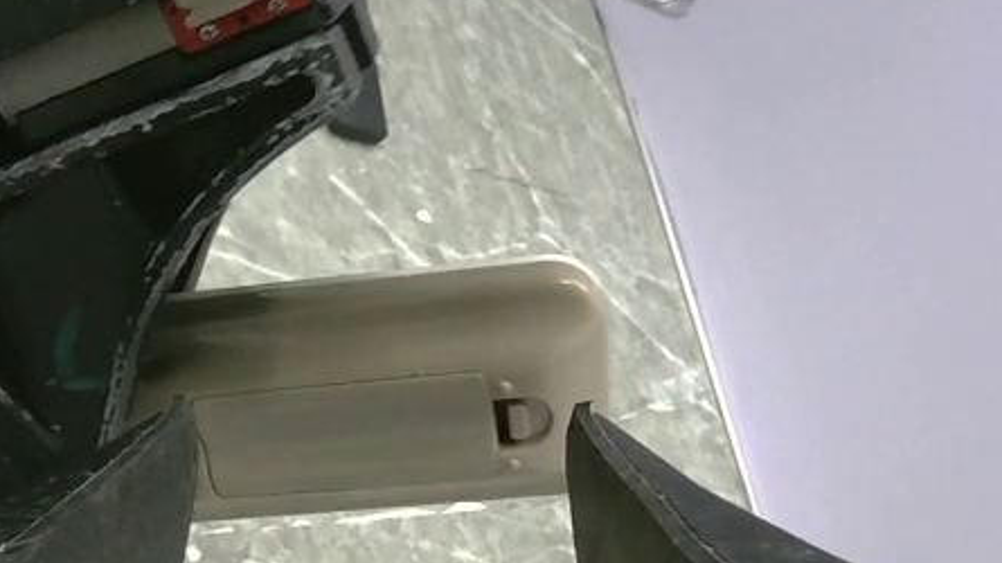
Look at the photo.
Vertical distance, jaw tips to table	9.1in.
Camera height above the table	13.6in.
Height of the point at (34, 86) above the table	9.5in.
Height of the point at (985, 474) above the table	6.0in.
